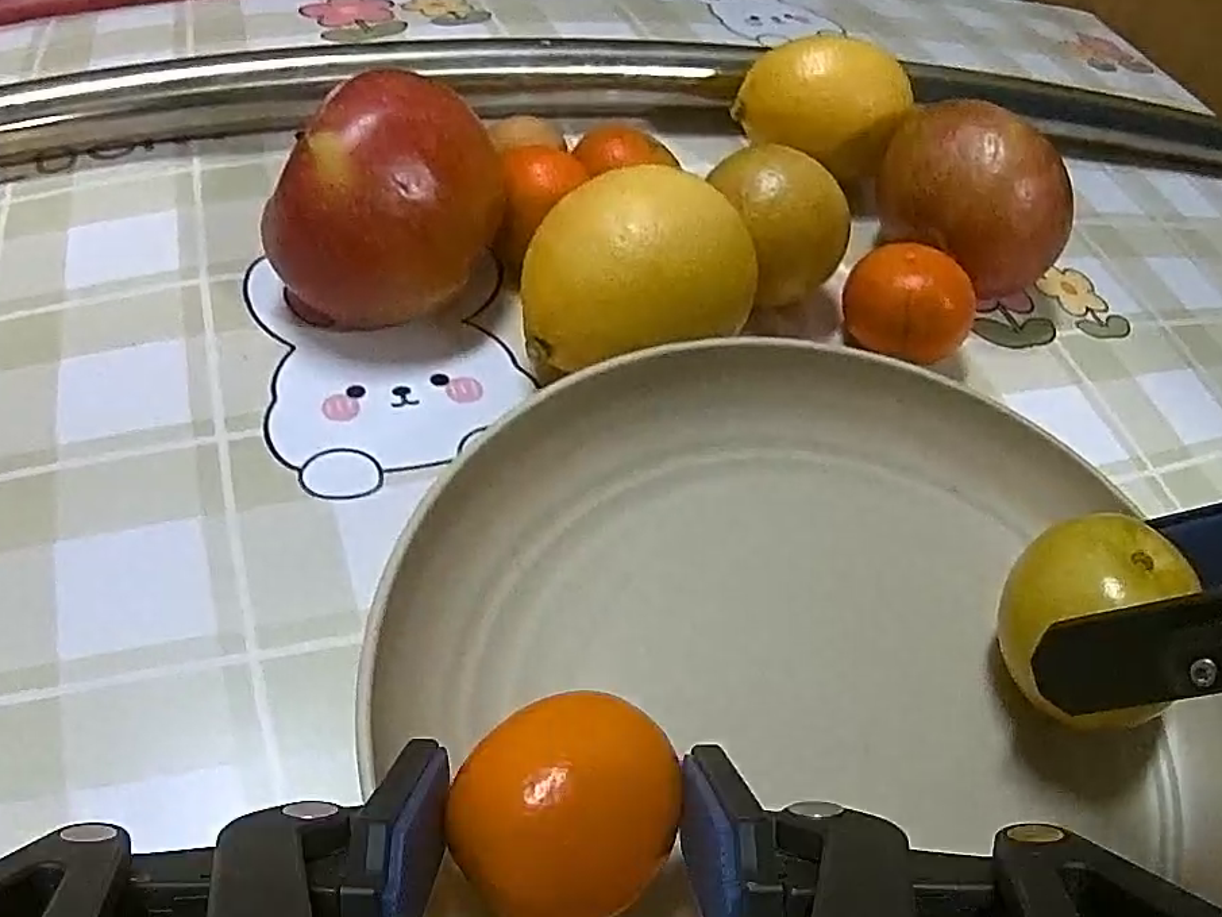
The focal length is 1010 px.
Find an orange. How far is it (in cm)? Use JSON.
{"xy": [565, 806], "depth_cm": 13.8}
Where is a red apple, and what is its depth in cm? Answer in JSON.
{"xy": [377, 222], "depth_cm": 22.9}
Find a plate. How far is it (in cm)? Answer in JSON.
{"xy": [767, 544], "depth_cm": 22.8}
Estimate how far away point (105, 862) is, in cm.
8.7
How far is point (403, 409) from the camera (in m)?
0.246
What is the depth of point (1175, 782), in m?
0.198
